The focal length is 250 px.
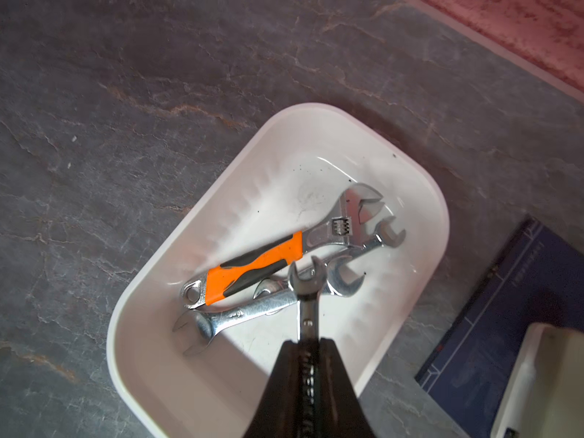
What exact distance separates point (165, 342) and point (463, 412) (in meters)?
0.26

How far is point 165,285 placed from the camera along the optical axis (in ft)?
0.68

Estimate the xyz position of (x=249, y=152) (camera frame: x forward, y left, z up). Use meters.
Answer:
(0.198, 0.033, 0.050)

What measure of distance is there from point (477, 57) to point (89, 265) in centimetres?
47.6

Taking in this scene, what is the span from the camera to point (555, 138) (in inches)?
9.80

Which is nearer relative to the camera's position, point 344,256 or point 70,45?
point 344,256

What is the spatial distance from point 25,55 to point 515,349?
0.60m

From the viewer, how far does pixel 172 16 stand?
0.32 meters

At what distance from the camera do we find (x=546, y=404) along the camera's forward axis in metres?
0.16

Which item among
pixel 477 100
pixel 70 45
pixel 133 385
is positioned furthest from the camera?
pixel 70 45

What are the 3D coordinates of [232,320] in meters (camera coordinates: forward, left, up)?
(0.225, 0.052, -0.085)

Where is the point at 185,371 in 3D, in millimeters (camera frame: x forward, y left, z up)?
(213, 89, -119)

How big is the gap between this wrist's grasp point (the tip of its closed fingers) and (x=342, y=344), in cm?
13.5

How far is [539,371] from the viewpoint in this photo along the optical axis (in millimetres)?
179

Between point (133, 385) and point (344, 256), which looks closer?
point (133, 385)

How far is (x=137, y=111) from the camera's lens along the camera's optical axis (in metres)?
0.29

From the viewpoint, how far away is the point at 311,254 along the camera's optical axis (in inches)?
9.38

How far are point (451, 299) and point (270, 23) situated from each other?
1.164ft

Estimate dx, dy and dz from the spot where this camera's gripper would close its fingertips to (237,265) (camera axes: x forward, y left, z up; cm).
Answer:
(13.4, 5.6, 1.0)

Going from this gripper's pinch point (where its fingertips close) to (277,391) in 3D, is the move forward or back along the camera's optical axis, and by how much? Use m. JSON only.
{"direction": "back", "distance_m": 0.027}

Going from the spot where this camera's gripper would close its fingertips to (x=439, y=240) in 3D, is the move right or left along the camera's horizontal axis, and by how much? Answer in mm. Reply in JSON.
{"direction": "right", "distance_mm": 100}

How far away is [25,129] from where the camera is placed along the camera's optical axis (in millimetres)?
293

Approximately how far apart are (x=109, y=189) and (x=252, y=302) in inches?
7.53

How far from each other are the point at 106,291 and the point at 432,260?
0.29 metres

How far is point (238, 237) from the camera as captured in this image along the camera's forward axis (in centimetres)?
24.8

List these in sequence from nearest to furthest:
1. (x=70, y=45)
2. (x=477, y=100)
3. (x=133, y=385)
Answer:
1. (x=133, y=385)
2. (x=477, y=100)
3. (x=70, y=45)
